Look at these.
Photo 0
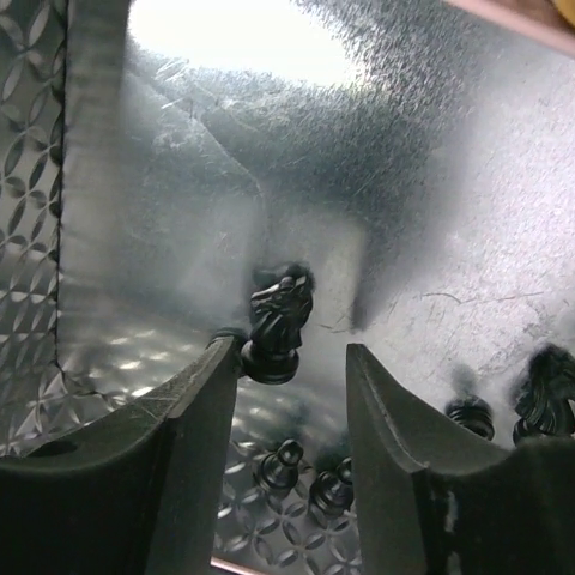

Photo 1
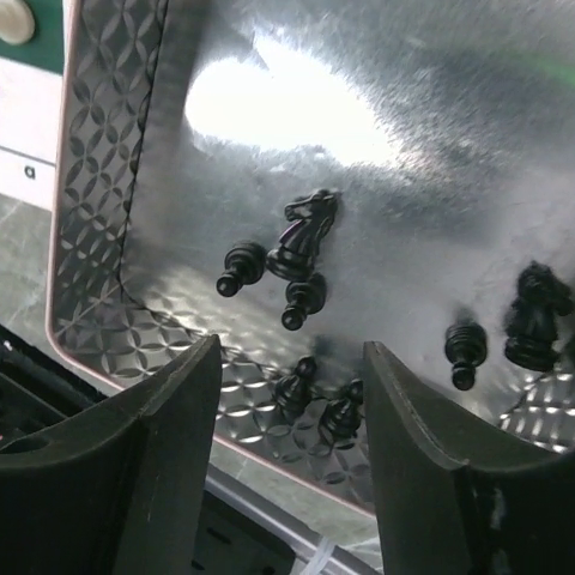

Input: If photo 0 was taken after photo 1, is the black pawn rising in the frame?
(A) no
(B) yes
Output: (A)
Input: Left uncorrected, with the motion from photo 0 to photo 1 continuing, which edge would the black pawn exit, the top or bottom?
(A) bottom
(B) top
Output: (B)
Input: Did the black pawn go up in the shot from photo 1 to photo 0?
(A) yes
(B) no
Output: (B)
